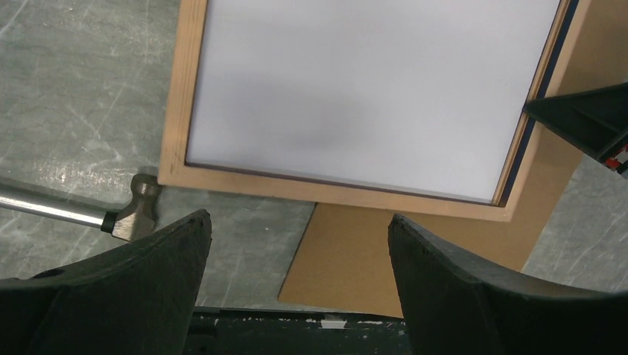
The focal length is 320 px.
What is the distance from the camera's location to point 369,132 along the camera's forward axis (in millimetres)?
278

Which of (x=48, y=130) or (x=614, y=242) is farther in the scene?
(x=614, y=242)

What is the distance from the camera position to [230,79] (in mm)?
230

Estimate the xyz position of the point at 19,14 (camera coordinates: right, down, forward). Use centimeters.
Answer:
(-17.2, -9.5, 18.6)

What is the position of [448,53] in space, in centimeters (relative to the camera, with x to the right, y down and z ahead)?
(11.8, -10.9, 28.1)

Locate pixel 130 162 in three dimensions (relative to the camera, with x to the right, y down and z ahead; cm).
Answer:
(-13.1, -1.1, 22.8)

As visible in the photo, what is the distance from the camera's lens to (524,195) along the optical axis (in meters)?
0.373

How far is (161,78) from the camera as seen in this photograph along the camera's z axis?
219 millimetres

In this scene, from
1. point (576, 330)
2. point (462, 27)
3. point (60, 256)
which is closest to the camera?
point (576, 330)

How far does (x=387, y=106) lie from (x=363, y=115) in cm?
2.4

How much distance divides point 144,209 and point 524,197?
1.295ft

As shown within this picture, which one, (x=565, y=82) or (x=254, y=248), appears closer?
(x=254, y=248)

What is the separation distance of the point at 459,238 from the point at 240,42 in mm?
298

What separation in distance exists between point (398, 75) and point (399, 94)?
16mm

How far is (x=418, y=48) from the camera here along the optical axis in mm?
271

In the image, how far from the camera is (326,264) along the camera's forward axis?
30.7cm

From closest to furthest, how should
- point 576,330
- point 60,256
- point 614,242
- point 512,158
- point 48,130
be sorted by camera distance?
point 576,330 → point 48,130 → point 60,256 → point 512,158 → point 614,242

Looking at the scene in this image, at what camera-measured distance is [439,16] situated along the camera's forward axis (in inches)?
10.68

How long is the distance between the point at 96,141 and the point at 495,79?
1.113 feet

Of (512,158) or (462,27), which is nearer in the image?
(462,27)

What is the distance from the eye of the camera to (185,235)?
116mm

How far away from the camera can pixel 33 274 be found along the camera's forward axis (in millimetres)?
228

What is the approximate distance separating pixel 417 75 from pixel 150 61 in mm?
210
